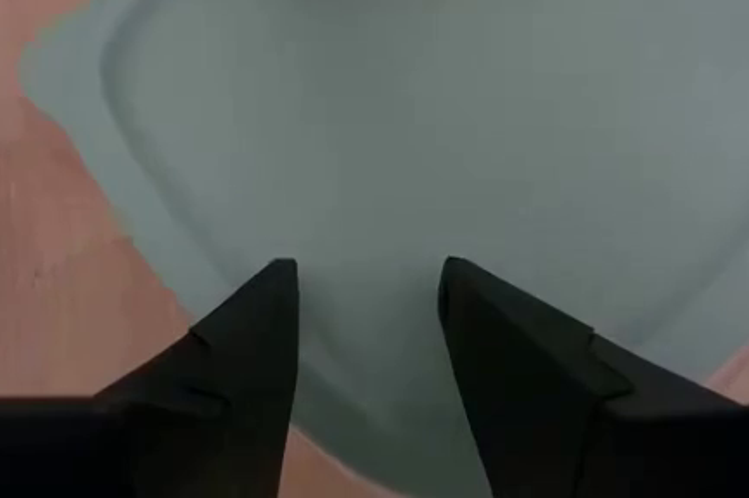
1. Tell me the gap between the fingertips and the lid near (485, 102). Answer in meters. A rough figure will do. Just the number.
0.06
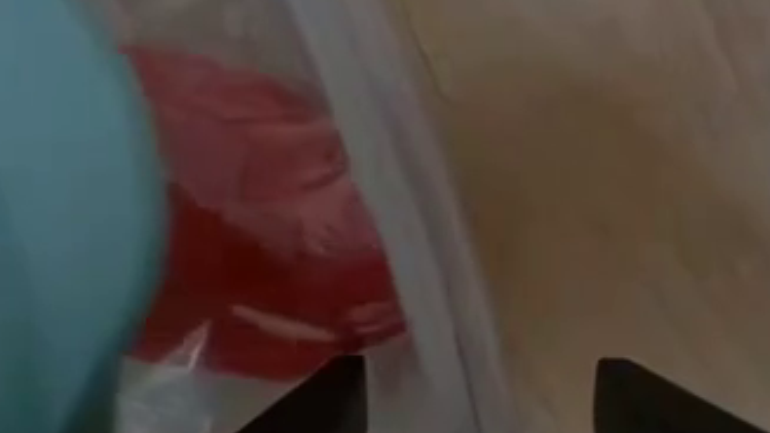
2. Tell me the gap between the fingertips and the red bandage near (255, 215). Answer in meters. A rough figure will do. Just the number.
0.05
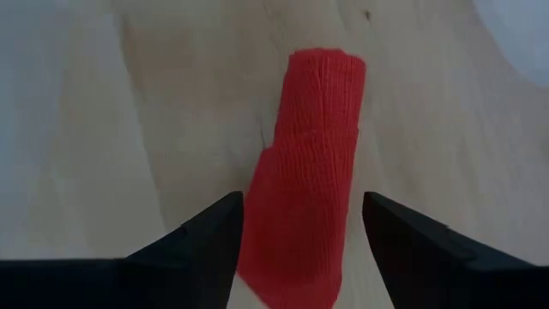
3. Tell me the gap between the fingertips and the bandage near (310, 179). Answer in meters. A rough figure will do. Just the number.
0.01
